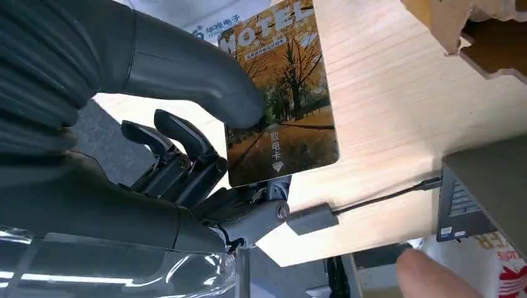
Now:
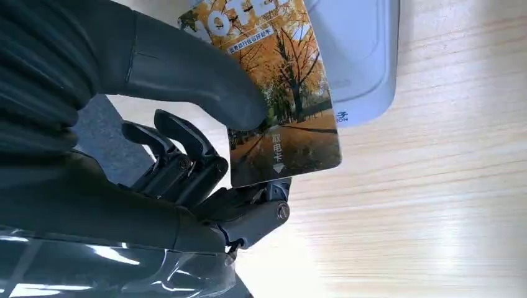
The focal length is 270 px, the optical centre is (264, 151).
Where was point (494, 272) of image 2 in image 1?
[379, 126]
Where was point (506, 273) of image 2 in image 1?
[386, 124]
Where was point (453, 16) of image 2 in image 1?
out of view
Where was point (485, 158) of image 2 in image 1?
[338, 30]
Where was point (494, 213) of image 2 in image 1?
[361, 76]
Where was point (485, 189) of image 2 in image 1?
[348, 57]
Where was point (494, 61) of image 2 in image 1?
out of view
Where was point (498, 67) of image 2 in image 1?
out of view
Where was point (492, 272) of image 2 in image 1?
[378, 126]
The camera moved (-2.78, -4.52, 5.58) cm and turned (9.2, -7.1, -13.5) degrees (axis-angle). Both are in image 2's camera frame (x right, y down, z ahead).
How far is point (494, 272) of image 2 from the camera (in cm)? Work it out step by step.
Match in image 1: (379, 126)
Lens distortion: small
With the camera's turn undone = (379, 126) rotated by (-9.2, 7.1, 13.5) degrees = (419, 203)
Disparity in x = 419 − 494 = -75 px
Pixels from centre = 419 − 264 = 155 px
Depth = (focal length × move right − pixels from centre × move ahead) / disparity = (270 × (-2.78) − 155 × 5.58) / (-75) = (-750.6 − 864.9) / (-75) = -1615.5 / (-75) = 21.5 cm
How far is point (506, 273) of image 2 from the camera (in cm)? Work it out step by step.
Match in image 1: (386, 124)
Lens distortion: small
With the camera's turn undone = (386, 124) rotated by (-9.2, 7.1, 13.5) degrees = (427, 202)
Disparity in x = 427 − 506 = -79 px
Pixels from centre = 427 − 264 = 163 px
Depth = (focal length × move right − pixels from centre × move ahead) / disparity = (270 × (-2.78) − 163 × 5.58) / (-79) = (-750.6 − 909.54) / (-79) = -1660.14 / (-79) = 21.0 cm
